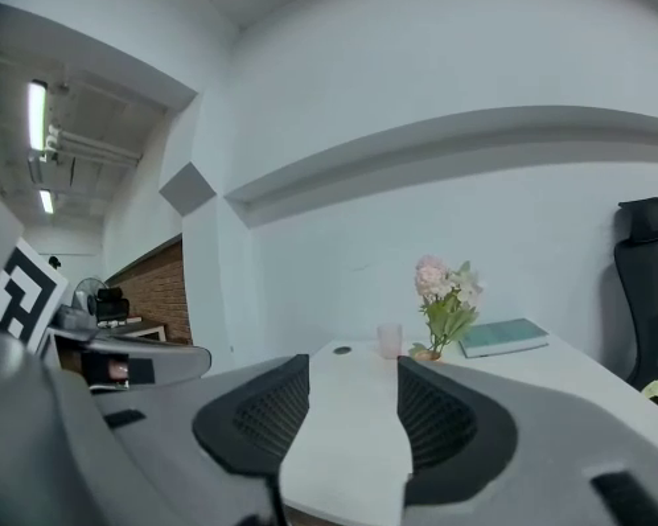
<question>Tell me the distance between the camera and the point at x=475, y=280. Reply in plain English.</question>
<answer>26.0 cm, roughly.</answer>
<question>Which is farther from the spot the photo was taken from, the point at x=311, y=337 or the point at x=486, y=292? Reply in plain English.</question>
<answer>The point at x=311, y=337, by depth.</answer>
<question>How much extra distance from the camera does the point at x=213, y=111 have compared with the point at x=411, y=216? Reply in plain English.</question>
<answer>The point at x=213, y=111 is 20.2 cm farther back.</answer>
<question>Find the depth of the point at x=272, y=303. Reply in plain English.</question>
<answer>Looks like 98.2 cm.</answer>
